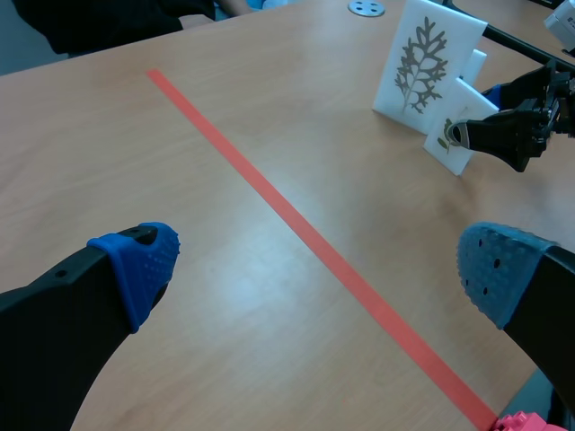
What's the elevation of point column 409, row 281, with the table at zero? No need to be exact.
0 inches
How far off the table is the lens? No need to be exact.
12 inches
